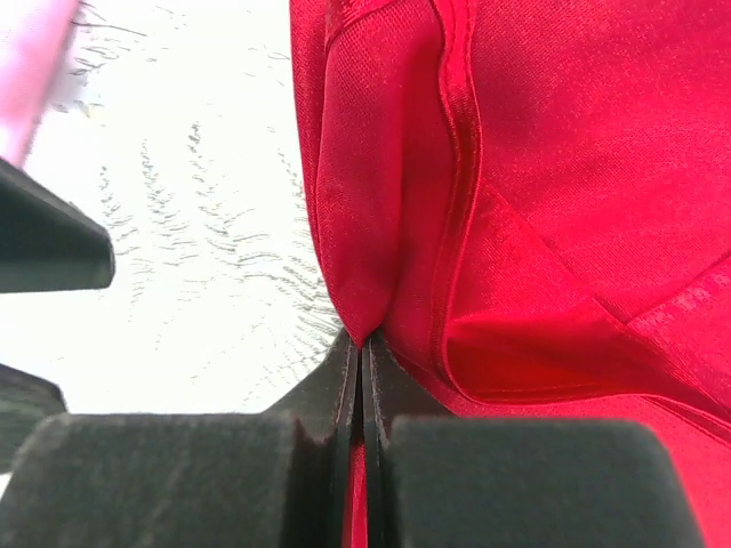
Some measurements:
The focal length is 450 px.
distance camera the spot at pixel (203, 362)
About 172 mm.
The spot at pixel (151, 327): how much farther than the red napkin seen at (548, 171)?
About 43 mm.
Find the depth of the spot at pixel (57, 243).
About 88 mm.
Tell me the depth offset from the spot at pixel (206, 120) to the spot at pixel (235, 379).
About 31 mm.
distance the red napkin seen at (548, 171) and the spot at pixel (203, 362)
About 138 mm.
